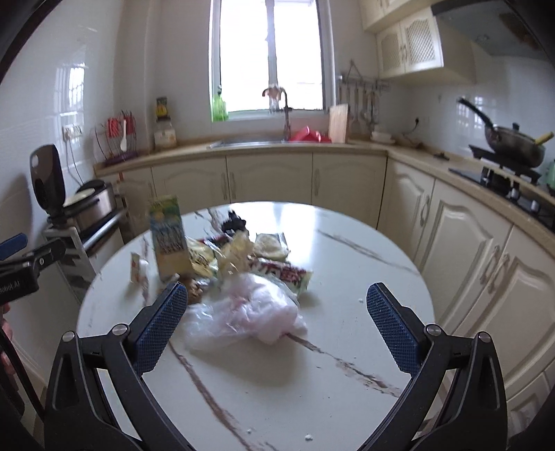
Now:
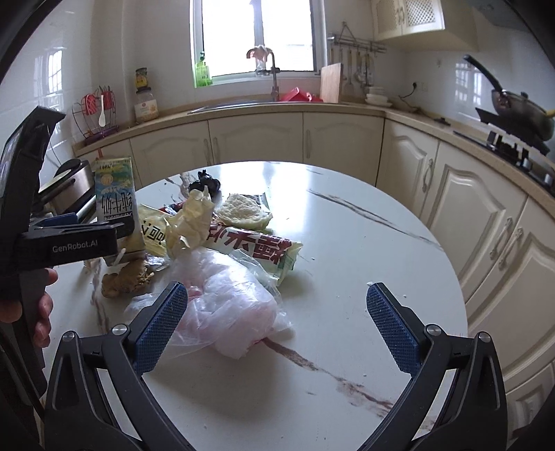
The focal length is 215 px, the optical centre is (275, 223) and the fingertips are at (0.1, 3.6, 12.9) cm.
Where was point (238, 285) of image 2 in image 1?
[274, 295]
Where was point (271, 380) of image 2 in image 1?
[293, 359]
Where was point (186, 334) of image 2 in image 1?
[238, 327]
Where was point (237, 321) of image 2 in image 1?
[274, 317]
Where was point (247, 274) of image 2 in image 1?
[279, 289]
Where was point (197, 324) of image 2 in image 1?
[248, 320]
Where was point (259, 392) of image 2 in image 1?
[285, 367]
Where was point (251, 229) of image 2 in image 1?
[276, 260]
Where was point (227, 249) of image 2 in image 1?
[261, 274]
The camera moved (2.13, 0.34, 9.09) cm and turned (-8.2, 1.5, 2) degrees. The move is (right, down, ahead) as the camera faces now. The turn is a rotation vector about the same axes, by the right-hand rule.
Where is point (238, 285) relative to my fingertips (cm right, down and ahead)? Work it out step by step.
Match in image 1: (274, 295)
Lens distortion: too large to triangulate
Depth ≈ 14.7 cm
Right of the camera ≈ -2.6 cm
Down from the camera ≈ 4.4 cm
From the fingertips = (right, down, depth) − fingertips = (-2.6, 4.4, 14.7) − (0.1, 3.6, 12.9) = (-2.7, 0.8, 1.8) cm
Is that point where the fingertips would close? no
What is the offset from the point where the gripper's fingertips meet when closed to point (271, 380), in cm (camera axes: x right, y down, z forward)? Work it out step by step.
Match in image 1: (293, 359)
Lens distortion: significant, but it mostly cancels in the depth
With the camera's turn undone = (293, 359) rotated by (8.2, -1.5, -2) degrees = (290, 318)
Parallax in y = 318 − 380 = -62 px
Pixels from centre = 318 − 223 = 95 px
Depth = (focal length × move down − pixels from centre × move ahead) ÷ parallax = (215 × 0.34 − 95 × 9.09) ÷ (-62) = (73.1 − 863.55) ÷ (-62) = -790.45 ÷ (-62) = 12.7 cm
Right of the camera ≈ -0.3 cm
Down from the camera ≈ 11.6 cm
From the fingertips = (right, down, depth) − fingertips = (-0.3, 11.6, 12.7) − (0.1, 3.6, 12.9) = (-0.4, 8.0, -0.2) cm
Is that point where the fingertips would close? no
